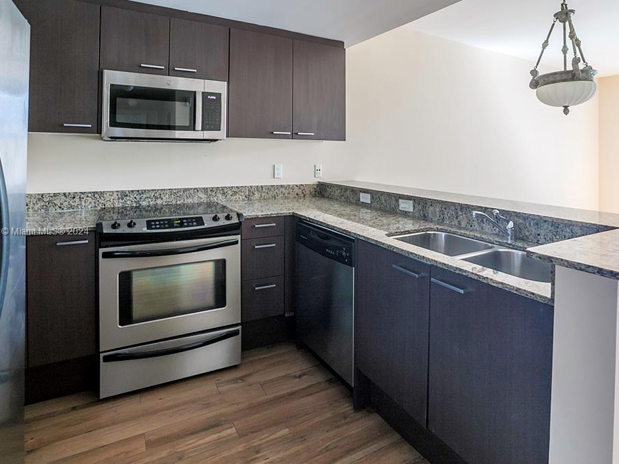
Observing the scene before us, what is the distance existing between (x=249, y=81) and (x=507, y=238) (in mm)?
1894

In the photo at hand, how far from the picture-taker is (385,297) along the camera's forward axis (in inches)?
70.6

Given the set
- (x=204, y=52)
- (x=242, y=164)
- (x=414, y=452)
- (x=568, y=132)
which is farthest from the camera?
(x=568, y=132)

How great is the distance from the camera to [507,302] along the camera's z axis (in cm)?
125

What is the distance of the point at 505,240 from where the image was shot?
1865 millimetres

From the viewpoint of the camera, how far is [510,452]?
1278 millimetres

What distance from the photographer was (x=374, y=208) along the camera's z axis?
2.78m

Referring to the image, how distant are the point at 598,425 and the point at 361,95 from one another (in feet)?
10.3

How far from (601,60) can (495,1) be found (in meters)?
3.25

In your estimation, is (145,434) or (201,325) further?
(201,325)

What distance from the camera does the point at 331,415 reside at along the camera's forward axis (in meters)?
2.01

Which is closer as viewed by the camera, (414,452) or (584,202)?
(414,452)

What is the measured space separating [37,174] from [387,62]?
3.04 metres

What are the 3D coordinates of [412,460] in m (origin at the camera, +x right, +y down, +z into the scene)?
(0.43, 0.97, 1.71)

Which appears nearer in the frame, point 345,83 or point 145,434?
point 145,434

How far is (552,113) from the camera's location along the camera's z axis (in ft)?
18.3

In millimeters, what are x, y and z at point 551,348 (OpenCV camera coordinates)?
(670, 322, 1134)

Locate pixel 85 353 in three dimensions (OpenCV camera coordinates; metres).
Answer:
(-1.18, 0.64, 2.07)

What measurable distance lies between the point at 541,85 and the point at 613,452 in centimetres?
259

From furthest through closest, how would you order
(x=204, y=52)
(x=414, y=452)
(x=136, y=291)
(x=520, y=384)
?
(x=204, y=52)
(x=136, y=291)
(x=414, y=452)
(x=520, y=384)

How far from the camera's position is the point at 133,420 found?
76.8 inches

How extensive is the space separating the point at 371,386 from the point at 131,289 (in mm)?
1361

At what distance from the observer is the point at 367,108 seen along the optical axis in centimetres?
371
